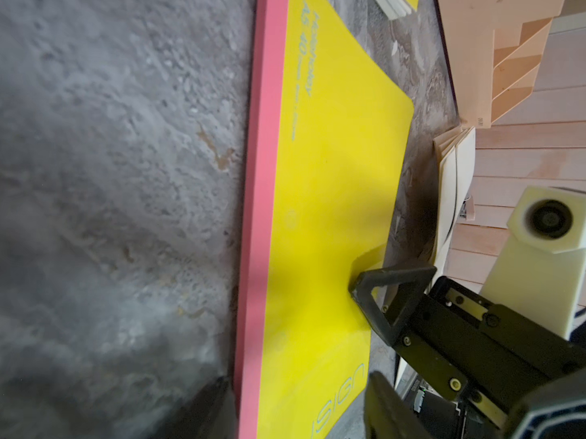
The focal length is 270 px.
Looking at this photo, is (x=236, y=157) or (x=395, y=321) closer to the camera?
(x=236, y=157)

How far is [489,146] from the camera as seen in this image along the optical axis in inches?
27.16

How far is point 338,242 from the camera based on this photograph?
14.6 centimetres

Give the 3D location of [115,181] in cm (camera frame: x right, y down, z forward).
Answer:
(-4.0, -0.8, 6.3)

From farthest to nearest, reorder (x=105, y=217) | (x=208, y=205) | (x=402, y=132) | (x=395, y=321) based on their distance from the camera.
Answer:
(x=402, y=132), (x=395, y=321), (x=208, y=205), (x=105, y=217)

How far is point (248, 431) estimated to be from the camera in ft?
0.336

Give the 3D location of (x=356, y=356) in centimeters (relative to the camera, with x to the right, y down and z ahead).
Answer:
(4.6, 9.3, 19.1)

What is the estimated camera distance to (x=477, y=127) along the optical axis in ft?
1.478

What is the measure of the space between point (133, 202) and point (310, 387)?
125 mm

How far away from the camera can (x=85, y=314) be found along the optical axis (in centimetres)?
6.1

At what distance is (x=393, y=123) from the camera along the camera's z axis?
19.0 centimetres

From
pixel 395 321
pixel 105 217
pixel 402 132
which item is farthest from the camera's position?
pixel 402 132

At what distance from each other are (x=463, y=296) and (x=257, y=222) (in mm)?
166

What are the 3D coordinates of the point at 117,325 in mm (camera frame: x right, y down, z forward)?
(-43, 24, 66)

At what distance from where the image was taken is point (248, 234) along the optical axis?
0.094 meters

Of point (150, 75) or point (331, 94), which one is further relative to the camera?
point (331, 94)

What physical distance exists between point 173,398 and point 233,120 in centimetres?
8.2

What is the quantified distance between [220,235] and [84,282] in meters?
0.036

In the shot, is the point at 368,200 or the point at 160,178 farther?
the point at 368,200

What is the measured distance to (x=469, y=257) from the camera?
69.6 cm

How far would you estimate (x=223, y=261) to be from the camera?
90mm

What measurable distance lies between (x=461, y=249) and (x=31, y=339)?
0.825 meters

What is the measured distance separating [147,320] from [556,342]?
0.618 feet
